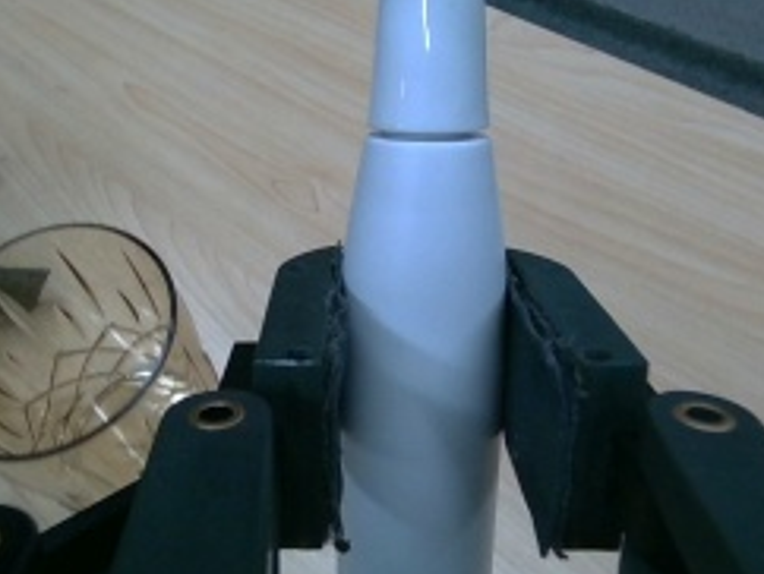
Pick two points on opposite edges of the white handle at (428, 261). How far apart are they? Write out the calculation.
True span ≈ 2.2 cm
Edges: (342, 260), (506, 263)
Span in pixels = √((506 − 342)² + (263 − 260)²) = 164 px
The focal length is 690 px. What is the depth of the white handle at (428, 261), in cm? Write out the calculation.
Distance = focal length × true span ÷ span in pixels = 690 × 2.2 ÷ 164 = 9.3 cm
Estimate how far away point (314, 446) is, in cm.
7.6
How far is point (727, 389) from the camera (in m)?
0.281
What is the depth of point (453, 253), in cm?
8.7
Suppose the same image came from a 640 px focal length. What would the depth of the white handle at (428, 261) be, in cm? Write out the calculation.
Distance = focal length × true span ÷ span in pixels = 640 × 2.2 ÷ 164 = 8.6 cm
